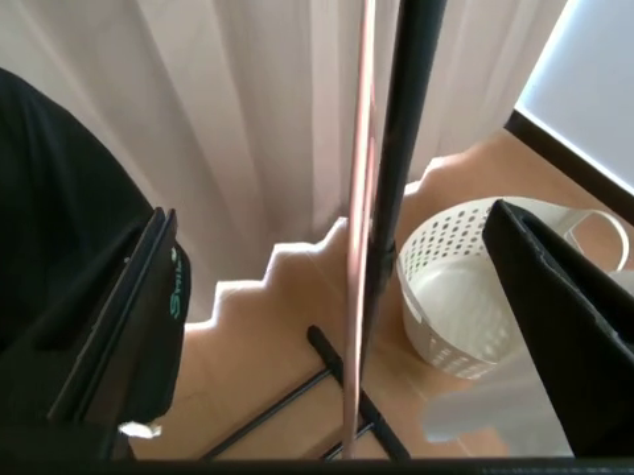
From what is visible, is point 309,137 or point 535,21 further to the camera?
point 535,21

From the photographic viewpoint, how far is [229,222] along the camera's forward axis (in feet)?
3.276

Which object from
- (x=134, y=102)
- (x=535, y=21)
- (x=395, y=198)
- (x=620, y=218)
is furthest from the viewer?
(x=620, y=218)

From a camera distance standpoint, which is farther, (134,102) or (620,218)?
(620,218)

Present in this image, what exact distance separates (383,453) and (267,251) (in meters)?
0.602

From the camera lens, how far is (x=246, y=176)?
35.97 inches

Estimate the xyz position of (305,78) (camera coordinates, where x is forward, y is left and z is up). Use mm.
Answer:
(790, 22, 290)

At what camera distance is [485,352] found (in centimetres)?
115.3

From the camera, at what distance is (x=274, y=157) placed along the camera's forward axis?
0.934 m

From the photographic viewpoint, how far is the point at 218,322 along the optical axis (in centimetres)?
125.9

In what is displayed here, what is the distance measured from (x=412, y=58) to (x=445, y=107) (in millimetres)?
1049

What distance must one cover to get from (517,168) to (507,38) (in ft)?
1.624

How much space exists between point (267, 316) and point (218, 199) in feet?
1.574

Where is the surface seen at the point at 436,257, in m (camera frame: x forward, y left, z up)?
(1.237, -0.334, -0.058)

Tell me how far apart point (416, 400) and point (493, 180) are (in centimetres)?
77.1

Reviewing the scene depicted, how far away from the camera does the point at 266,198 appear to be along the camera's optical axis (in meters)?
1.030

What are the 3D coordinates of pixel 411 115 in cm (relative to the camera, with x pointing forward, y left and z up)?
(25.8, -5.5, 7.2)

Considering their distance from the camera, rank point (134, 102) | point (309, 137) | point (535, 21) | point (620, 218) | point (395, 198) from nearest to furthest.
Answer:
1. point (395, 198)
2. point (134, 102)
3. point (309, 137)
4. point (535, 21)
5. point (620, 218)

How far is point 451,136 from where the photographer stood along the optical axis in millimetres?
1363

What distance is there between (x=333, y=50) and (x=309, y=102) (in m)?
0.105

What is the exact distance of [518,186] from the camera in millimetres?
1449

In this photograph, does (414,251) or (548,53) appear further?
(548,53)

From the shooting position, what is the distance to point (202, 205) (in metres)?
0.896
